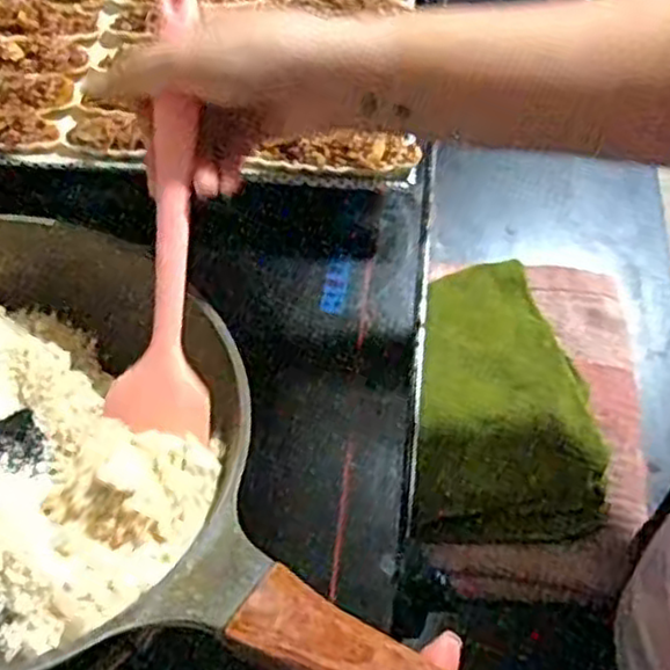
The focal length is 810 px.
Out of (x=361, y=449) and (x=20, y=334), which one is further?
(x=361, y=449)

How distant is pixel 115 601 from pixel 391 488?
0.236m

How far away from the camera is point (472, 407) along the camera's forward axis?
548mm

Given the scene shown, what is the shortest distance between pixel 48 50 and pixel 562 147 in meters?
0.333

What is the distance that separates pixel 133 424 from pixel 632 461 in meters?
0.332

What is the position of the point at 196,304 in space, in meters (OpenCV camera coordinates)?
(-0.069, -0.015, 0.402)

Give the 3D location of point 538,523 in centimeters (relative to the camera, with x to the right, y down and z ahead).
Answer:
(12.3, 11.5, 53.4)

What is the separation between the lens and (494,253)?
0.635 metres

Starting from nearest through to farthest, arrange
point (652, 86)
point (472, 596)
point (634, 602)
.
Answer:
point (652, 86)
point (634, 602)
point (472, 596)

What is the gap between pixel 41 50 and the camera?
1.657 feet

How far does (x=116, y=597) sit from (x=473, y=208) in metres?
0.410

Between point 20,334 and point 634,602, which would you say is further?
point 634,602

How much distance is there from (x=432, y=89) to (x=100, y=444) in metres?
0.218

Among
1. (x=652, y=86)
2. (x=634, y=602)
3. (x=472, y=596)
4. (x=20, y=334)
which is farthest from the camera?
(x=472, y=596)

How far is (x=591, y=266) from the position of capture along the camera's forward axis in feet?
2.075

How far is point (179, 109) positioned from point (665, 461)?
1.276ft

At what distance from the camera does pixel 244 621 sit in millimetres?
288

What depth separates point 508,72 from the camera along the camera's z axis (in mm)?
355

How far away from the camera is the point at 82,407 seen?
397 millimetres

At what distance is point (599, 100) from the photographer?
0.363 meters

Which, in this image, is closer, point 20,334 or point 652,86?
point 652,86

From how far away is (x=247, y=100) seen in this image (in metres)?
0.352

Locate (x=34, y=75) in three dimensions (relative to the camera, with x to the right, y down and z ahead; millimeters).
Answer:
(-192, -166, 493)
